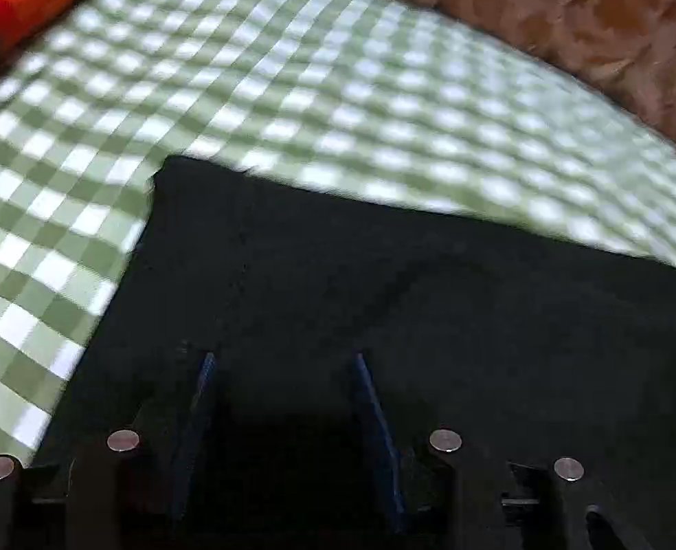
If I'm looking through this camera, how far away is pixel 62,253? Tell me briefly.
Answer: The camera sees pixel 62,253 at a depth of 121 mm.
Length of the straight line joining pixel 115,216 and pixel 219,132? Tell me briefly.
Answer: Straight-line distance, pixel 115,216 to pixel 219,132: 58 mm.
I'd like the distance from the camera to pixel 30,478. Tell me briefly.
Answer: The image puts pixel 30,478 at a depth of 62 mm.
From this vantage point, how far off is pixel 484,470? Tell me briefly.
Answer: Pixel 484,470 lies at roughly 75 mm from the camera.
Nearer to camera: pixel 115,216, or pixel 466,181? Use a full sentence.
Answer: Pixel 115,216 and pixel 466,181 differ in depth, and the closer of them is pixel 115,216.
